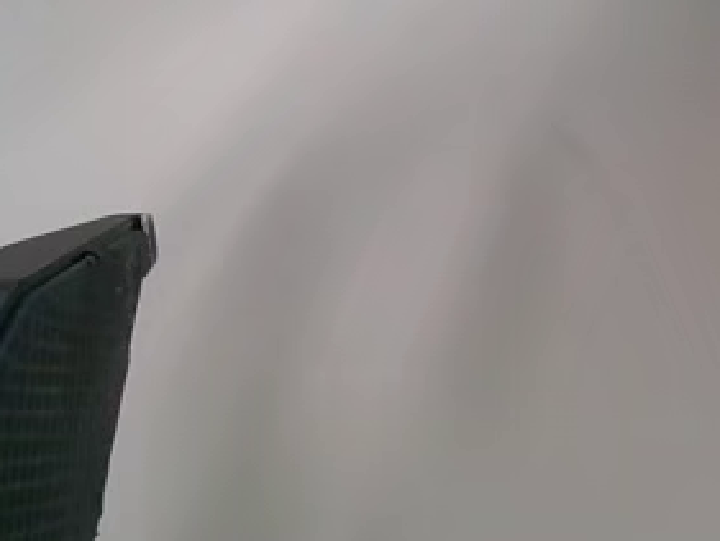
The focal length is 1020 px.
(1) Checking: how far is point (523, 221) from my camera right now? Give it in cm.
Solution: I'd say 17 cm.
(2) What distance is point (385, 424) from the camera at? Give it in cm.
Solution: The camera is 15 cm from point (385, 424).
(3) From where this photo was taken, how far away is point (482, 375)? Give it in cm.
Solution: Roughly 16 cm.
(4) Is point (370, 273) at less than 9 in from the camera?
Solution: yes
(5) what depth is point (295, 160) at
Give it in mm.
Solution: Roughly 181 mm.
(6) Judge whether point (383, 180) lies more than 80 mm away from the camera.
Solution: yes
